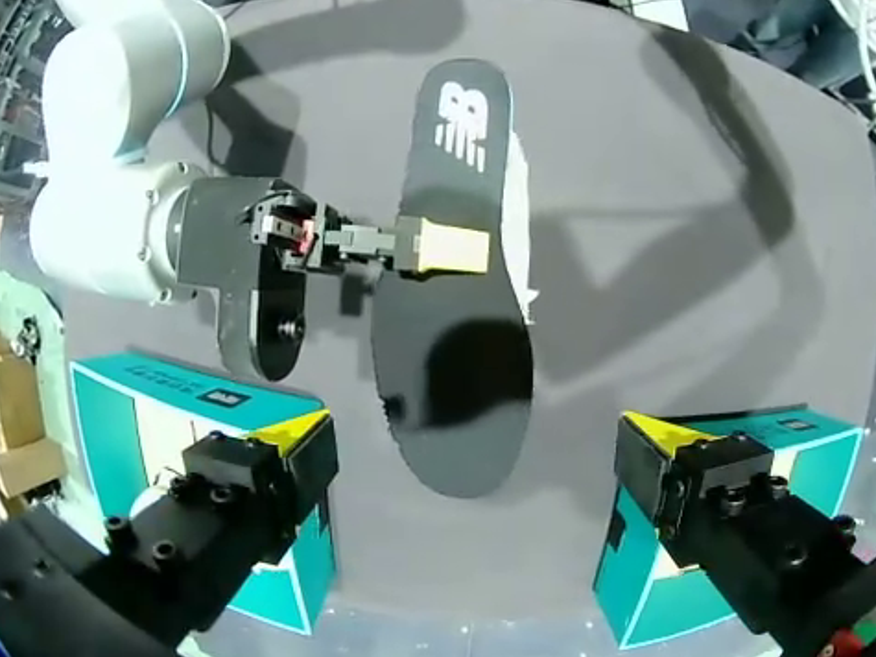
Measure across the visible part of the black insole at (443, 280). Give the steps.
Real size ≈ 7.2 cm
Edges: (377, 286), (507, 275)
Apparent size = √((507 - 377)² + (286 - 275)²) = 130 px
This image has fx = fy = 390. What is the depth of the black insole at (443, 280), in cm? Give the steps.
Distance = focal length · real size / apparent size = 390 · 7.2 / 130 = 21.6 cm
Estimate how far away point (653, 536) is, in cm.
34.1
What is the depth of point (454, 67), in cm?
22.4
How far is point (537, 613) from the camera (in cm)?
44.3
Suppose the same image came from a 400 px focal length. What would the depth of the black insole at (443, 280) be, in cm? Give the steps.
Distance = focal length · real size / apparent size = 400 · 7.2 / 130 = 22.2 cm
